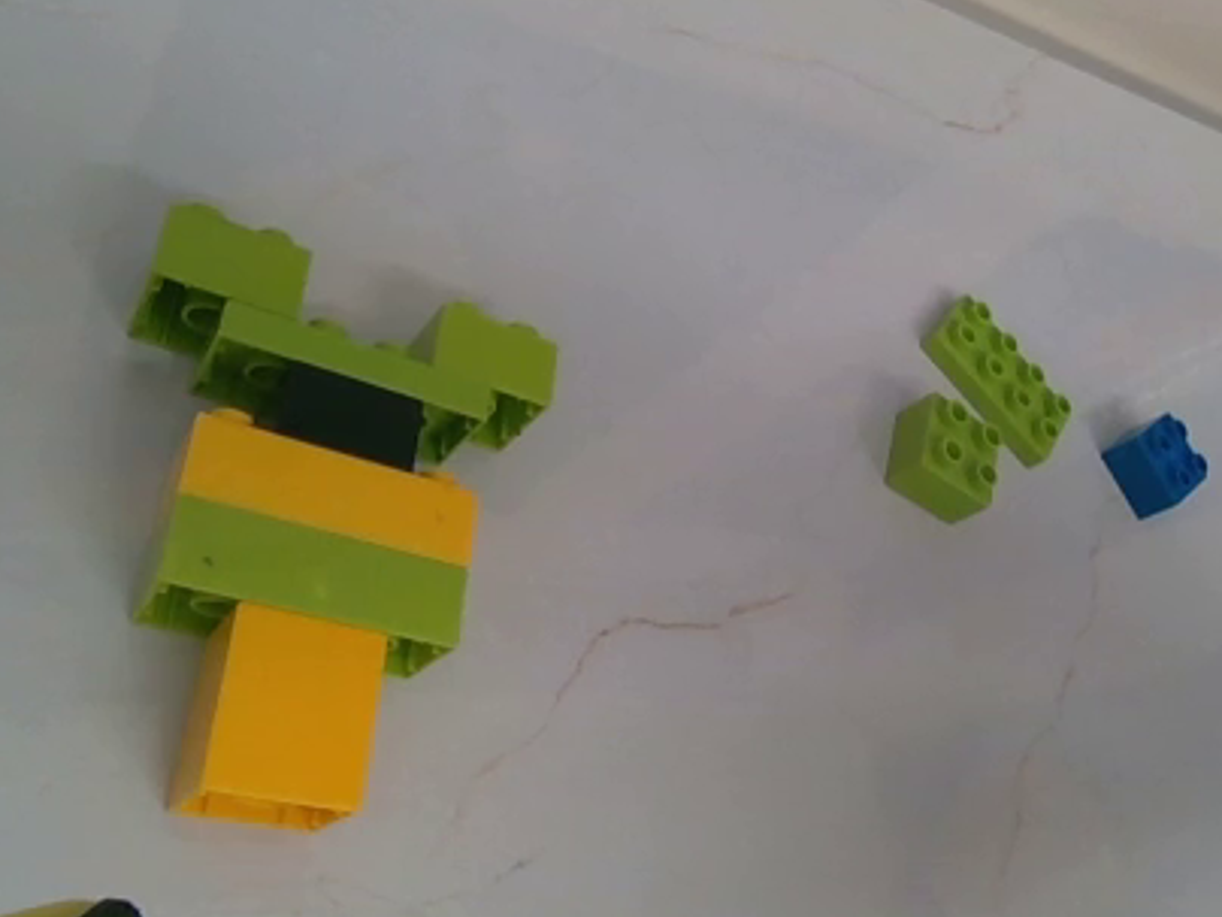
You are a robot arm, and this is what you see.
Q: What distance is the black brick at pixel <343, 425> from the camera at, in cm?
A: Around 26.3 cm.
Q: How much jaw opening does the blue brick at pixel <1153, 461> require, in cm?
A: Around 3.4 cm.
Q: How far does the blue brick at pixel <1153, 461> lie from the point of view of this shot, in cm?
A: Around 46.5 cm.
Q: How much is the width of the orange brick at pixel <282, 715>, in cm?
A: Around 3.7 cm.
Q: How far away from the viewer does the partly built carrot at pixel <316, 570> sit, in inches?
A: Around 9.7 in.
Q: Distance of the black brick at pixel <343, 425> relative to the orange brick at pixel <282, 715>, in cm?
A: Around 6.7 cm.
